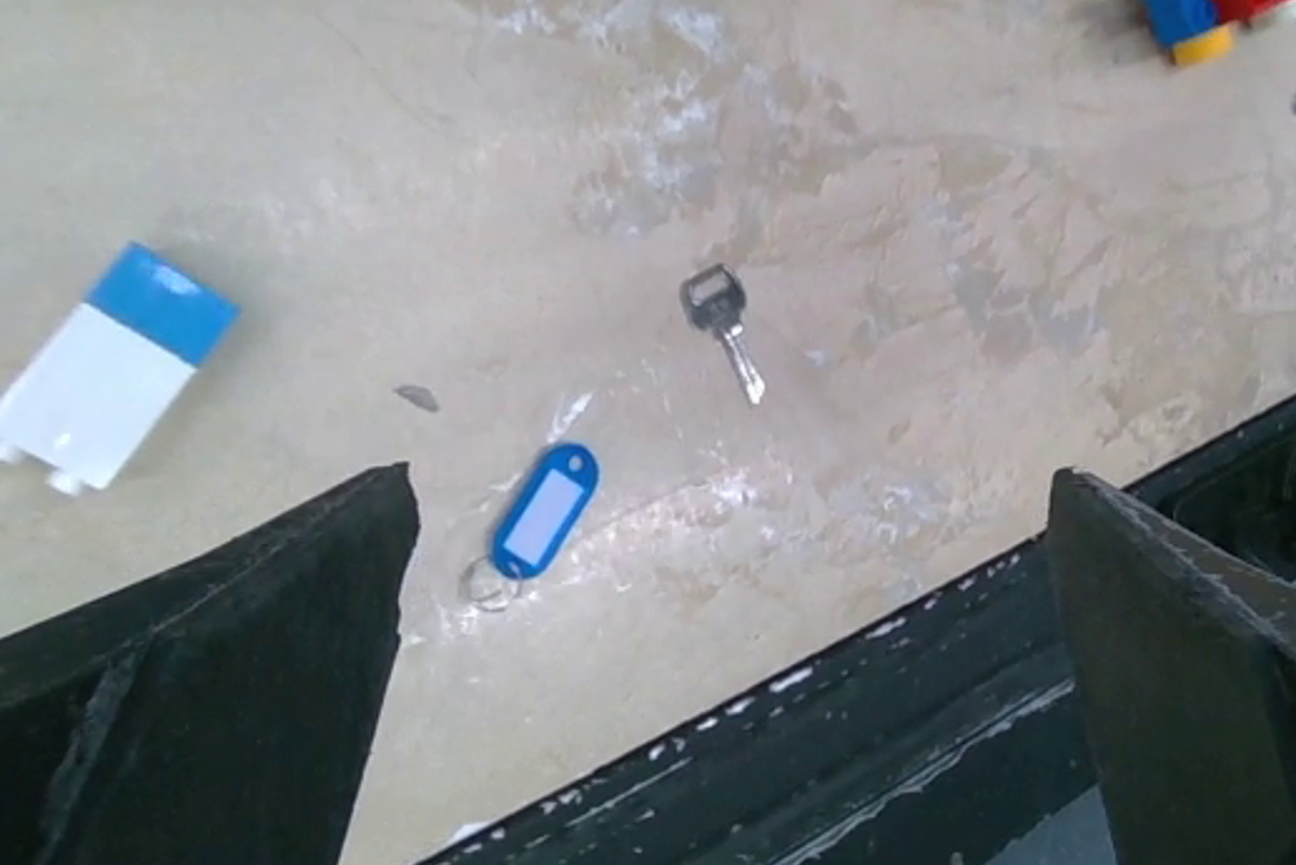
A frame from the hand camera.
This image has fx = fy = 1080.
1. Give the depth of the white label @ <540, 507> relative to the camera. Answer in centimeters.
Looks like 35.8 cm.
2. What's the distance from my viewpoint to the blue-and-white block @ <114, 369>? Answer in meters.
Maybe 0.276 m.
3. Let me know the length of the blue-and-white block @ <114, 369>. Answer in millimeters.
58 mm, roughly.
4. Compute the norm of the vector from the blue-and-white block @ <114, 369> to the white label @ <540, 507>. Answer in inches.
That's roughly 5.2 in.
